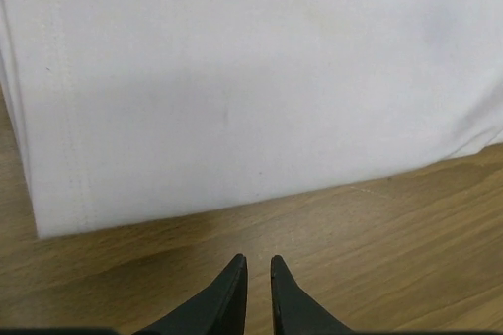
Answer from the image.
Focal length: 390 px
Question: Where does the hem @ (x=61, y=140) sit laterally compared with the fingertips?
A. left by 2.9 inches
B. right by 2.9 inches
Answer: A

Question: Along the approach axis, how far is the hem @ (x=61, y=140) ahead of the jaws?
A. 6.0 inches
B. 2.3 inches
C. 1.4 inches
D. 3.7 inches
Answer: C

